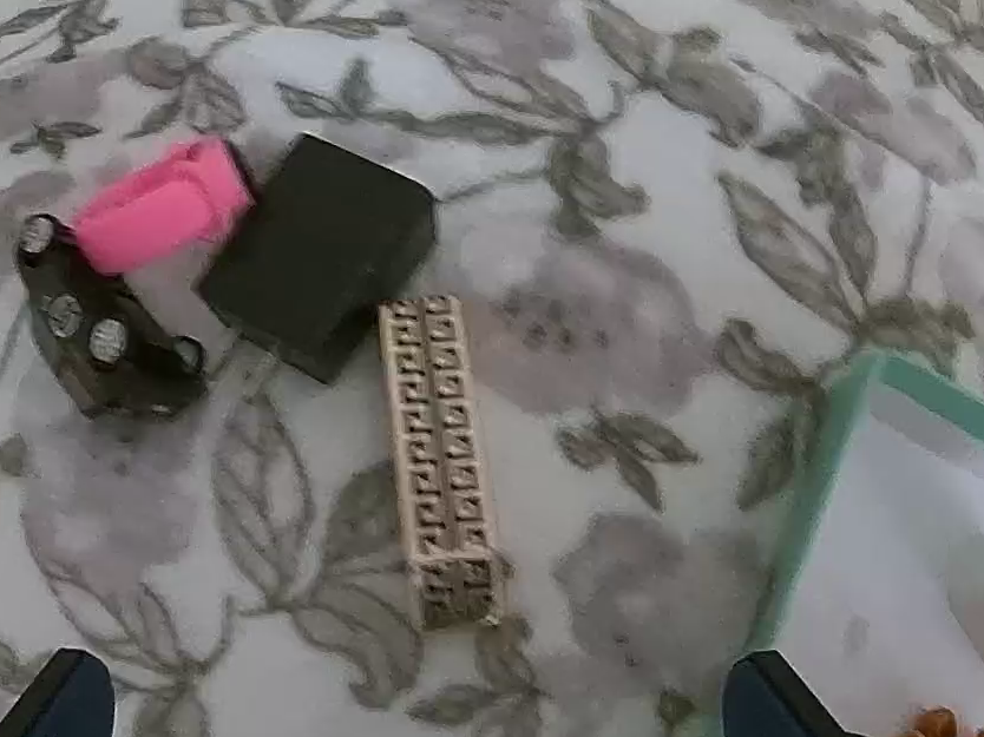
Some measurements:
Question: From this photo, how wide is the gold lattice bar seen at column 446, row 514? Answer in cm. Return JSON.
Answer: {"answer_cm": 2.0}

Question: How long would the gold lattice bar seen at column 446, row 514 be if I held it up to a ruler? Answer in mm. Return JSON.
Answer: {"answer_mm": 78}

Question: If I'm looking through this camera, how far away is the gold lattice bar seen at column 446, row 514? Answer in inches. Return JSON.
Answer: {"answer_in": 6.4}

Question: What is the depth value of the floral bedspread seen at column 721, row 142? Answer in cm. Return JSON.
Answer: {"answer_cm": 20.1}

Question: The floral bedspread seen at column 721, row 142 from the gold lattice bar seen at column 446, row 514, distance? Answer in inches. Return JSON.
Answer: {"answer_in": 5.9}

